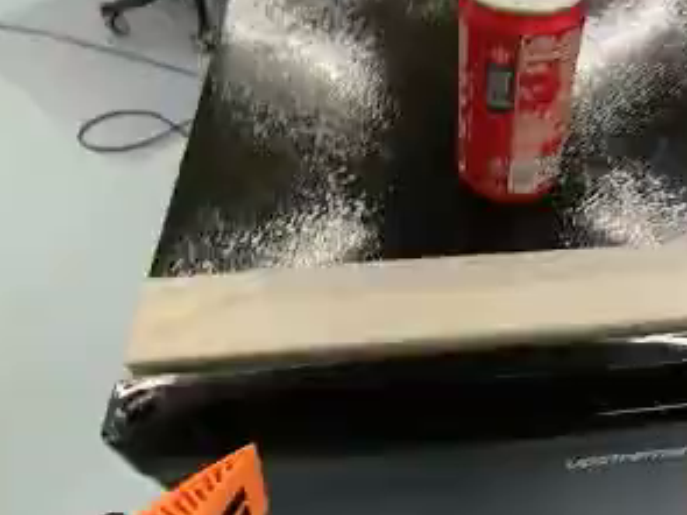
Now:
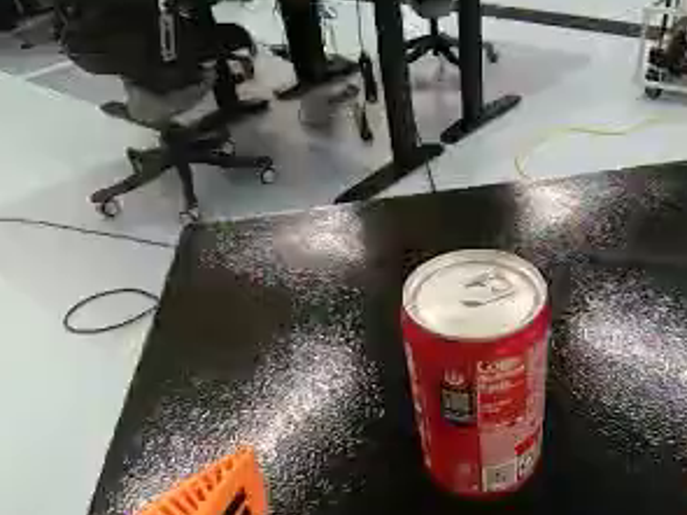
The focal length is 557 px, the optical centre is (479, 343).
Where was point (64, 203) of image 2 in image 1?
[72, 15]
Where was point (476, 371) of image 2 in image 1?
[520, 48]
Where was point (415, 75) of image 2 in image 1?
out of view
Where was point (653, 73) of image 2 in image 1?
out of view
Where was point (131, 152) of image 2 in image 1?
out of view
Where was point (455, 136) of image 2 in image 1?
out of view
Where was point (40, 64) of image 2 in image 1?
out of view
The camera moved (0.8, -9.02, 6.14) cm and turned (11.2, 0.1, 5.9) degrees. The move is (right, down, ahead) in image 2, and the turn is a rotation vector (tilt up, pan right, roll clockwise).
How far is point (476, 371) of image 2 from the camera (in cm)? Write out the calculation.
In image 1: (520, 48)
Lens distortion: small
Without the rotation = (520, 48) rotated by (-11.2, -0.1, -5.9) degrees = (493, 173)
Disparity in y = 173 - 371 = -198 px
Pixels from centre = 173 - 343 = -170 px
Depth = (focal length * move down - pixels from centre * move ahead) / disparity = (557 * (-9.02) - (-170) * 6.14) / (-198) = (-5024.14 - (-1043.8)) / (-198) = -3980.34 / (-198) = 20.1 cm
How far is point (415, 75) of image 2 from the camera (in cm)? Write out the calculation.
In image 1: out of view, so can't triangulate
Estimated depth: about 309.0 cm
